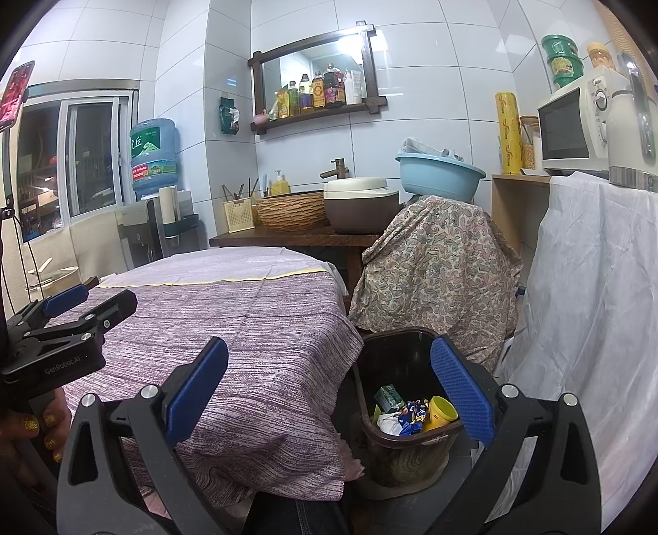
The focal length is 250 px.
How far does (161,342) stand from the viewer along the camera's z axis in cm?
31.5

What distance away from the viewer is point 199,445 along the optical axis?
0.570 ft

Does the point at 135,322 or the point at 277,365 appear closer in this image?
the point at 277,365

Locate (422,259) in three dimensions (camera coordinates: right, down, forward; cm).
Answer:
(29.8, -2.0, 77.2)

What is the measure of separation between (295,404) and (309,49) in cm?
160.3

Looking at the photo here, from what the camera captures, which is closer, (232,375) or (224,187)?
(232,375)

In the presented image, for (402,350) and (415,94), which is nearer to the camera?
(402,350)

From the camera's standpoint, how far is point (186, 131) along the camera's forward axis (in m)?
1.019

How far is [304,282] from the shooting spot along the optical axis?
505 millimetres

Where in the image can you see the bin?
[411, 449]

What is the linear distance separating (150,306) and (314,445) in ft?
1.379

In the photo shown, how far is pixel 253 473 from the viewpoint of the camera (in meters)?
0.210

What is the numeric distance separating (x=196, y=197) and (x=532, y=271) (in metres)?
1.408

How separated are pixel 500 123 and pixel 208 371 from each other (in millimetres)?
1178

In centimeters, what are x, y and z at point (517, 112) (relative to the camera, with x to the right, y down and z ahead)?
(76.2, -61.9, 66.7)

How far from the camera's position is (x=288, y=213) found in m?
0.953

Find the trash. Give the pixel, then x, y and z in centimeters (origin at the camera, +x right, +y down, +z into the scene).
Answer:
(411, 412), at (15.1, 26.8, 39.1)

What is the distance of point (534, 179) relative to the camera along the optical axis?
0.520 meters

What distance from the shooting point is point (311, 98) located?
1.075 meters
